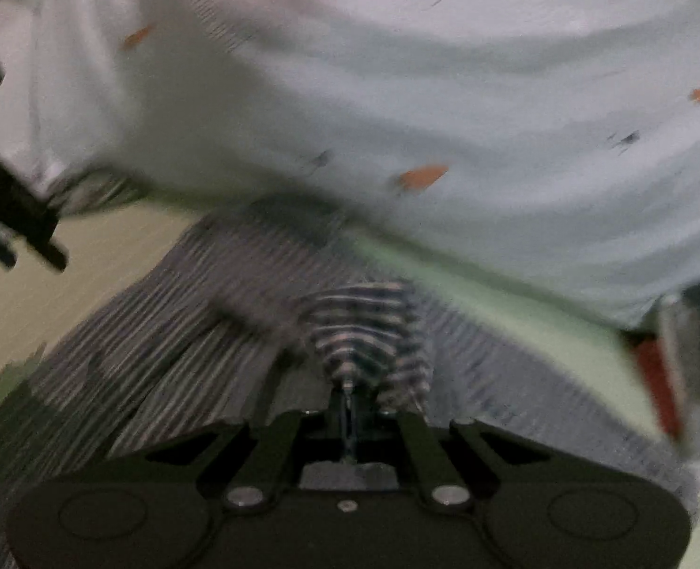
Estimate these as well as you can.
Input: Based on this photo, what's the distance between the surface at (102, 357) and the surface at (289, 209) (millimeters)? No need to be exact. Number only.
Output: 365
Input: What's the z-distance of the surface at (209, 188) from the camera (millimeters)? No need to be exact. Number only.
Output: 542
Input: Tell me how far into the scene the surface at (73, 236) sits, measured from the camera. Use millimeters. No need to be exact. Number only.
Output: 431
